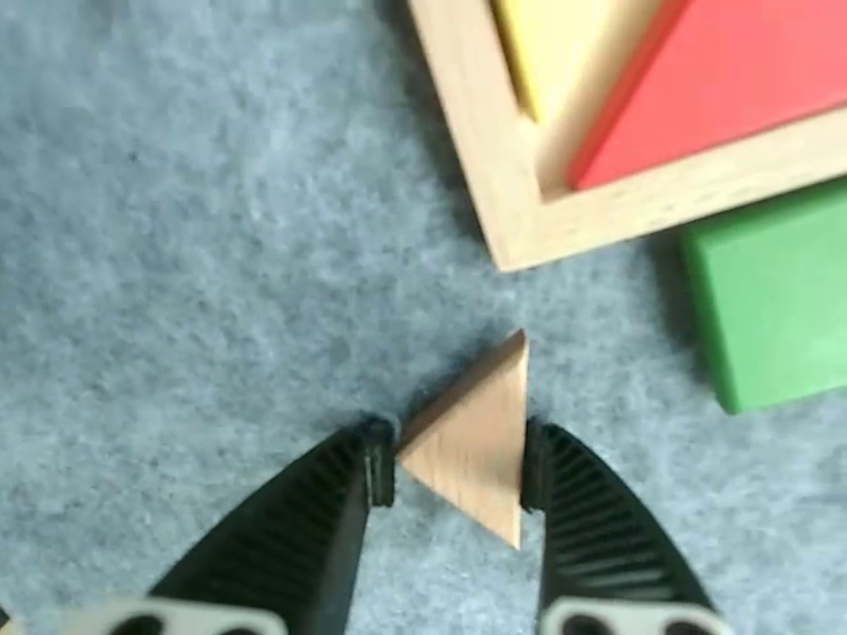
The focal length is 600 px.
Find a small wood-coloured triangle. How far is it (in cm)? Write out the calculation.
Location: (466, 438)
Endpoints: (402, 433), (525, 439)
Apparent size = √((525 − 402)² + (439 − 433)²) = 123 px
True size ≈ 2.3 cm
Depth = focal length × true size / apparent size = 600 × 2.3 / 123 = 11.2 cm
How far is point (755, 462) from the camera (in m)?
0.110
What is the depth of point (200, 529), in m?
0.129
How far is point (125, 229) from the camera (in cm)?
9.8
